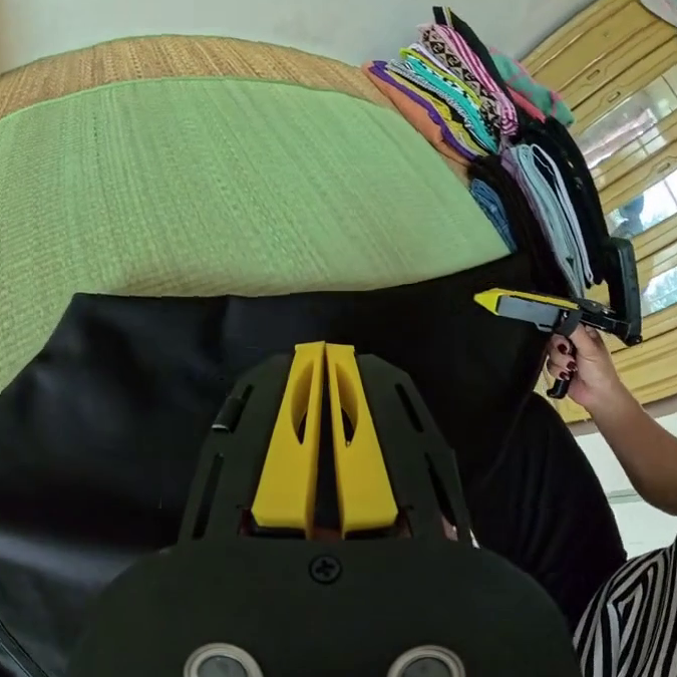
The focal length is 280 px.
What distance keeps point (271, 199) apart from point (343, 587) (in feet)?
1.030

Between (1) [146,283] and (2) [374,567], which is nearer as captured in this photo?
(2) [374,567]

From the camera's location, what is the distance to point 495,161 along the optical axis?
534 millimetres

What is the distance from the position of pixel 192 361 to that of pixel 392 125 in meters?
0.650

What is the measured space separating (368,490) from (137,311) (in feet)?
0.569

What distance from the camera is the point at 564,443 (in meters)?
0.308

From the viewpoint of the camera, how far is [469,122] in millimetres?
537

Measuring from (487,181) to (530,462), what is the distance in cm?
60.4

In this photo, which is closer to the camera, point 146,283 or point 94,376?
point 94,376

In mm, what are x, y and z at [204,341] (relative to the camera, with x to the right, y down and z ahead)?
(-90, 1, 176)

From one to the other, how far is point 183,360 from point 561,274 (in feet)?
2.484

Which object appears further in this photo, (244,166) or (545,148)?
(545,148)

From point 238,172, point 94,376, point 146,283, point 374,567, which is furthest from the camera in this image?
point 238,172

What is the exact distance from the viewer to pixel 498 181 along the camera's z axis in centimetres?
53.9

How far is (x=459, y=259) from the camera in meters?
0.425

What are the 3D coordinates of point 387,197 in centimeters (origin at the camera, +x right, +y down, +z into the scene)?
(7.3, -20.9, 38.6)

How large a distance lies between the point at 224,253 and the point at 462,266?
36.0 centimetres

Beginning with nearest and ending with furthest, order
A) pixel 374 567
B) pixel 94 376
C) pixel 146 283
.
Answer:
pixel 374 567 → pixel 94 376 → pixel 146 283

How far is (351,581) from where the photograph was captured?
0.136ft

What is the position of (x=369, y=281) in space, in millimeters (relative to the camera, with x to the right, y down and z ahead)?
(34, -62, 302)

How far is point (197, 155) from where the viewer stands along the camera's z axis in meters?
0.246

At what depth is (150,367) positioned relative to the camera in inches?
6.19

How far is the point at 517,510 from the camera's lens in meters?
0.284
